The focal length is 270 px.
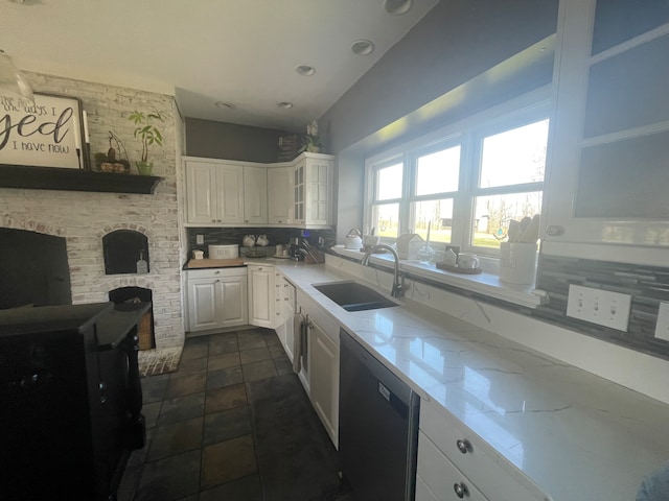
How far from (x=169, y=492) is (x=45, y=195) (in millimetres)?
2658

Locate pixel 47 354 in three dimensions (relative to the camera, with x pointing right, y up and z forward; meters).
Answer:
(-1.10, -0.40, 1.02)

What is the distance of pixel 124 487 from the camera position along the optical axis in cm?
141

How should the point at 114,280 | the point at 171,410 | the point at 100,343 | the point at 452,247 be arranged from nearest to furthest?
1. the point at 100,343
2. the point at 452,247
3. the point at 171,410
4. the point at 114,280

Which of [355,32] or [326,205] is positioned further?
[326,205]

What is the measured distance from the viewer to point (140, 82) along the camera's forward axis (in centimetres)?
253

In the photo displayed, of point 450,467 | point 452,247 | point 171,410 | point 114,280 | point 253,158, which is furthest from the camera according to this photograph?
point 253,158

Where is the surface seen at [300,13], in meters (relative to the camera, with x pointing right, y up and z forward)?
(-0.21, 1.46, 1.64)

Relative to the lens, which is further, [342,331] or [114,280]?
[114,280]

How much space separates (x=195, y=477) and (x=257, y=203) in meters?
2.89

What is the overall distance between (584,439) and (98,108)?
3791 millimetres

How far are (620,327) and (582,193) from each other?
0.43 metres

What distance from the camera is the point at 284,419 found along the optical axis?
1892 mm

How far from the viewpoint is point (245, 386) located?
226 cm

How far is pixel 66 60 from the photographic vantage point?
2213 mm

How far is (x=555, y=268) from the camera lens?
3.32 ft

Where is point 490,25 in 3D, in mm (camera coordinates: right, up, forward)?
(711, 1025, 1210)

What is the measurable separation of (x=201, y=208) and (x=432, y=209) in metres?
2.75

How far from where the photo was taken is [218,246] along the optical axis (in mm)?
3463

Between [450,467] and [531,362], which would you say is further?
[531,362]

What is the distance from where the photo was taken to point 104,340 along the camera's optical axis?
1.21 metres

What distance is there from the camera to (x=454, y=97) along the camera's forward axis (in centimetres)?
152

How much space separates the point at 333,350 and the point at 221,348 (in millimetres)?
1949
